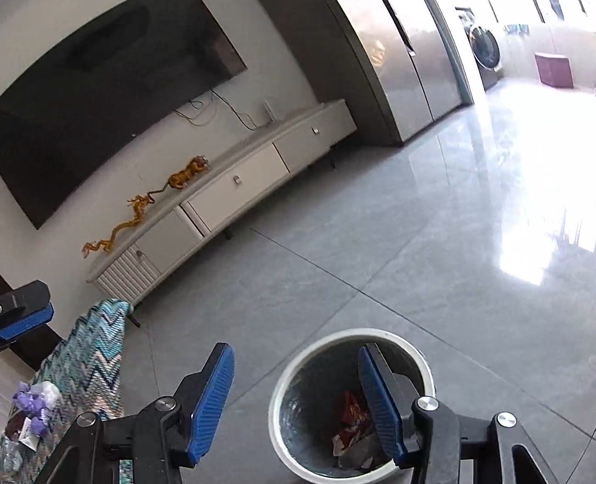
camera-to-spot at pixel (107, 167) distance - 50.7 in
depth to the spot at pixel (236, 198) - 58.8 in
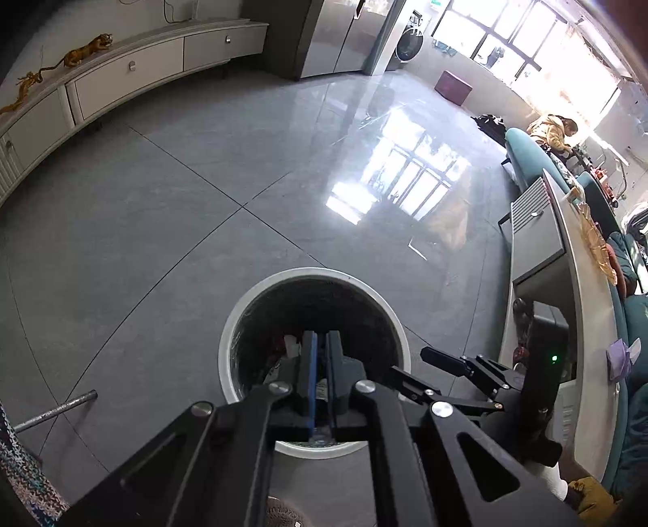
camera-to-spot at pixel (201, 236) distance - 23.7 in
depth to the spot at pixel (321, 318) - 16.4 in
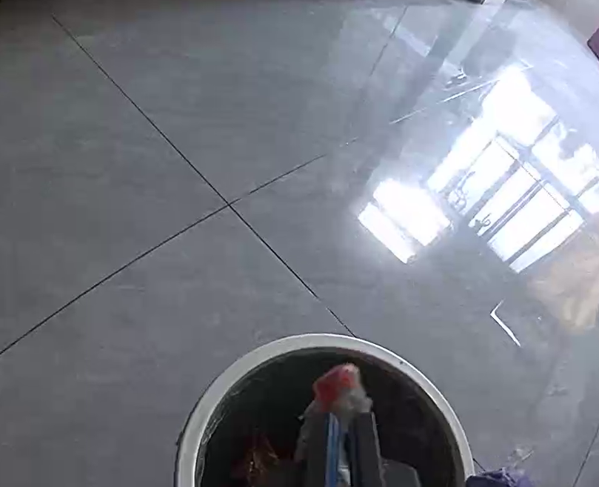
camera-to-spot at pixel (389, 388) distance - 15.2 in
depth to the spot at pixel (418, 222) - 34.6 in
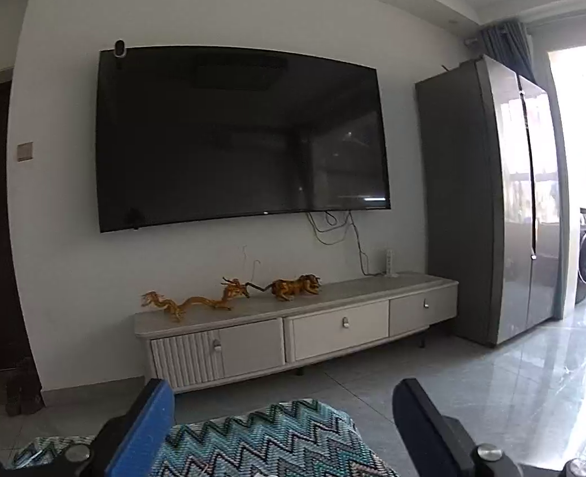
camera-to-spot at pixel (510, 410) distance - 44.7 in
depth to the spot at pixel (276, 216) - 69.5 in
